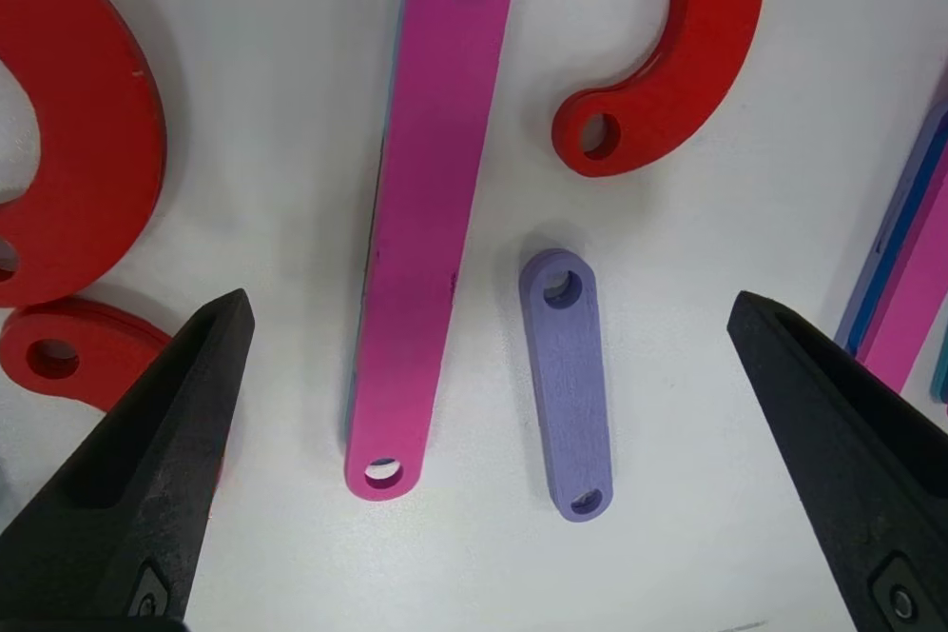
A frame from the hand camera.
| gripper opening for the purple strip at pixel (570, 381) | 20 mm. |
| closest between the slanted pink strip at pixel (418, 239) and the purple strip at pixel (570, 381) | The slanted pink strip. |
